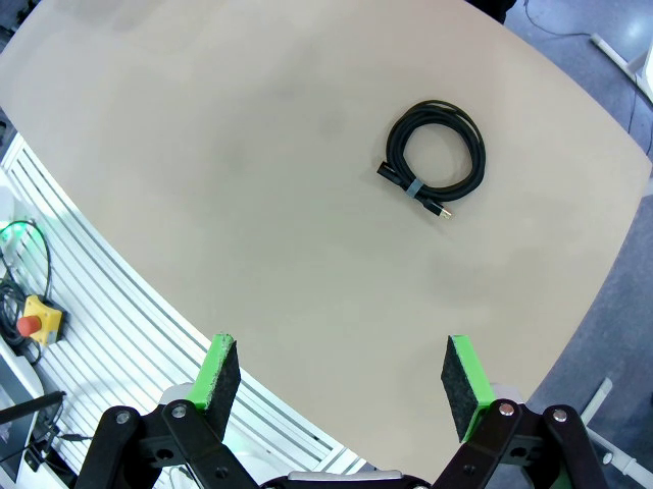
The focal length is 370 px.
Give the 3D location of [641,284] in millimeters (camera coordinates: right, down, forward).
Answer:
(1365, 143, 1197)

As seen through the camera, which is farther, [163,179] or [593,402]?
[593,402]

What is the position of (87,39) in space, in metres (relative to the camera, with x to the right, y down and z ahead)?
(-0.431, -0.381, 0.484)

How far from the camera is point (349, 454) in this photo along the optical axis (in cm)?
55.5

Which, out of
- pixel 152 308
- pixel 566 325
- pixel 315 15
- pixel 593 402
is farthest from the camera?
pixel 593 402

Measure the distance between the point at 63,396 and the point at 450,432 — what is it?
68.6 cm

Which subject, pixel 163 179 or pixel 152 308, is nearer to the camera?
pixel 163 179

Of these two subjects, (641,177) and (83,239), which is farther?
(83,239)

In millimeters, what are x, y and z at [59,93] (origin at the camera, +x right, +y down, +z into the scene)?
(-465, -275, 479)

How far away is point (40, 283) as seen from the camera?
2.027ft

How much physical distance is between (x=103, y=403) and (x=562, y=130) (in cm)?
90.8

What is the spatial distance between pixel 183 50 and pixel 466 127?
412 mm

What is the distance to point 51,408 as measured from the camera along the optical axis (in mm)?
561

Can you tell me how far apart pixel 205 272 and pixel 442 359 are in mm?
304

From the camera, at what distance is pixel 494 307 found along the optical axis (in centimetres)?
41.2

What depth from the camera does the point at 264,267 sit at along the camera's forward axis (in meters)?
0.43

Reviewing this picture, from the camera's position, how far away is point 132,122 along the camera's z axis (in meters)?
0.46

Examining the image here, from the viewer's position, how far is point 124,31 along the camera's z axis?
1.562 feet

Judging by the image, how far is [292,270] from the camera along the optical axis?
1.414ft

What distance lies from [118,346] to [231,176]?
0.41m

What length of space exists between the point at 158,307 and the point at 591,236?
26.62 inches

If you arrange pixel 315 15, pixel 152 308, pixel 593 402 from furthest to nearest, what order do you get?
pixel 593 402
pixel 152 308
pixel 315 15

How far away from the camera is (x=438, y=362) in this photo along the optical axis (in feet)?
1.35
